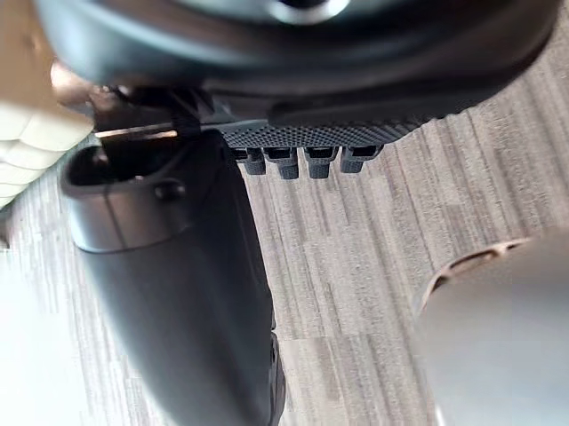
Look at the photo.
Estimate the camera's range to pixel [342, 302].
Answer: About 68.5 cm
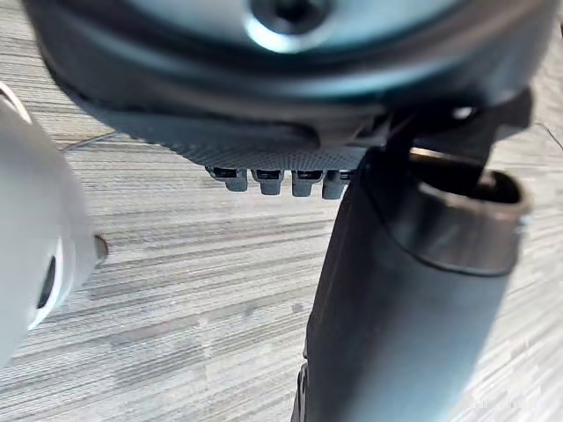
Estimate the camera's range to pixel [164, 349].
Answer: About 58.9 cm
